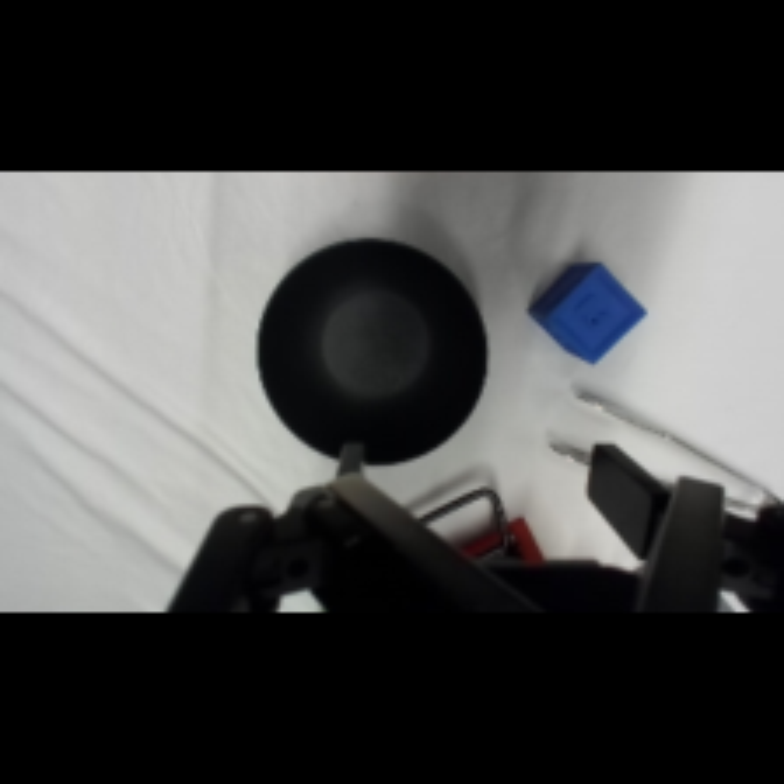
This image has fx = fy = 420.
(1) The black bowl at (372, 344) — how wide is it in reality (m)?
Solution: Close to 0.179 m.
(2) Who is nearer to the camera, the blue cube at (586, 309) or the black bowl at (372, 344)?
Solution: The closer one is the blue cube.
